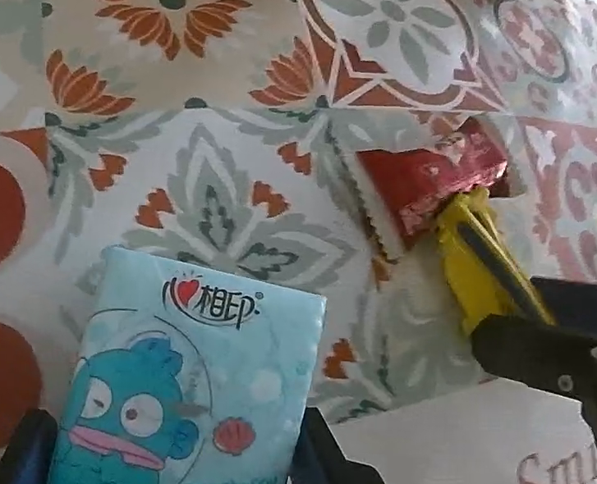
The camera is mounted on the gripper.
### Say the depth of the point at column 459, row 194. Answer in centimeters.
It's 15.5 cm away.

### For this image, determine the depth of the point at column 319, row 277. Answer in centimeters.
The depth is 14.9 cm.

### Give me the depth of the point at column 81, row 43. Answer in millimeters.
About 146 mm from the camera.

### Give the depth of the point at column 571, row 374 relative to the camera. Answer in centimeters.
About 11.6 cm.

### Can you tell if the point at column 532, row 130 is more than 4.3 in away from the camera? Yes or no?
Yes

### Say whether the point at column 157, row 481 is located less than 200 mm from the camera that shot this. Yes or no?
Yes

